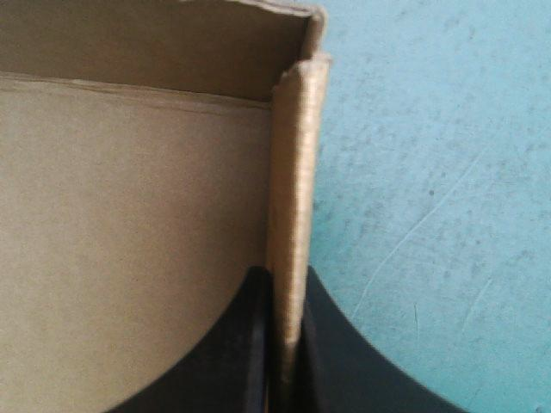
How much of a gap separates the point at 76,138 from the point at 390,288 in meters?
0.146

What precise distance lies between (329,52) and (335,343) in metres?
0.127

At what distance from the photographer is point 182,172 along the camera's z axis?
0.172 m

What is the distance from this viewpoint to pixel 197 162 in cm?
17.2

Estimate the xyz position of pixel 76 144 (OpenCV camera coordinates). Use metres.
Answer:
(-0.079, -0.016, 0.170)

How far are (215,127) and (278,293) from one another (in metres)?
0.090

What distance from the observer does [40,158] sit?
0.170m

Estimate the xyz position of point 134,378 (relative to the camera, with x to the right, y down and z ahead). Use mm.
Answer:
(-60, 82, 183)

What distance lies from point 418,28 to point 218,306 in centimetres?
14.1

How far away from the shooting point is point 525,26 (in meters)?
0.176

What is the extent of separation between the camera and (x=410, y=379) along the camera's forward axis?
0.227 feet

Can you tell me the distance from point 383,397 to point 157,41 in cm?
10.5

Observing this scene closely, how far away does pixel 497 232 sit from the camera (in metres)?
0.187

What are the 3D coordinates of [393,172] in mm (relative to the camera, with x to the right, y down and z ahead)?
(51, -6, 182)

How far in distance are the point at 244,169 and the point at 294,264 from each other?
89mm

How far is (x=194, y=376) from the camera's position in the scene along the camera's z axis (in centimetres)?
6.9

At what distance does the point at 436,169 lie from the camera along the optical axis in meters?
0.183

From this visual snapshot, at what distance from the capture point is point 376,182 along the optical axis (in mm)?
183
